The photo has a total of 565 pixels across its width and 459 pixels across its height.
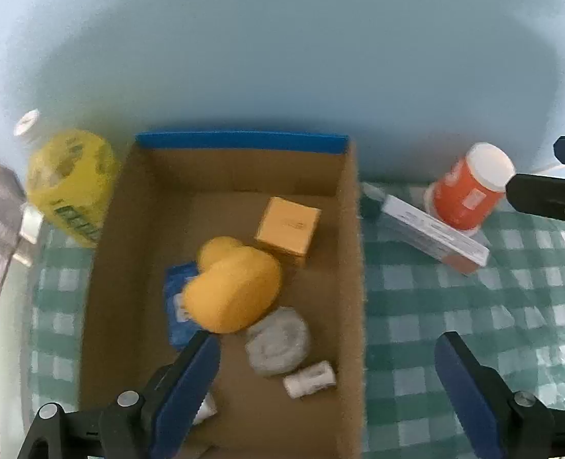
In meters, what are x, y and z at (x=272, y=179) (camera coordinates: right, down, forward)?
(-0.011, -0.055, 0.345)

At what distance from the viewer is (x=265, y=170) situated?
0.334 metres

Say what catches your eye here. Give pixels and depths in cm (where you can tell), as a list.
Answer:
- blue packet [177, 308]: 29.9 cm
- yellow rubber duck [231, 288]: 24.8 cm
- rolled grey cloth [278, 344]: 25.5 cm
- cardboard box [351, 293]
- green checked tablecloth [522, 308]: 30.5 cm
- small orange carton [288, 226]: 30.3 cm

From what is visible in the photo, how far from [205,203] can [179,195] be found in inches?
1.52

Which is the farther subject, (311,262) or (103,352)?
(311,262)

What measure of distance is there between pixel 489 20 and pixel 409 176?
227mm

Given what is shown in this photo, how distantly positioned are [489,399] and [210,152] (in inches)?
12.16

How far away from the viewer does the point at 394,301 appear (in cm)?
32.4

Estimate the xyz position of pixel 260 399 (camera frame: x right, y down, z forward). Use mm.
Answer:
(-26, 165, 274)

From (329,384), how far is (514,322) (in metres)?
0.249

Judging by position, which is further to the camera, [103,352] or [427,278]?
[427,278]

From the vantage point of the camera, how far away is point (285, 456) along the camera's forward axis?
0.810 feet

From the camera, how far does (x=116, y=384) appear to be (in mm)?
251

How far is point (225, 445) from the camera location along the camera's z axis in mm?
251

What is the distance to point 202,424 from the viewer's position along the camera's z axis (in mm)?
261

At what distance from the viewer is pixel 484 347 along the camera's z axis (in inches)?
11.50

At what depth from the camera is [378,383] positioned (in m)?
0.288
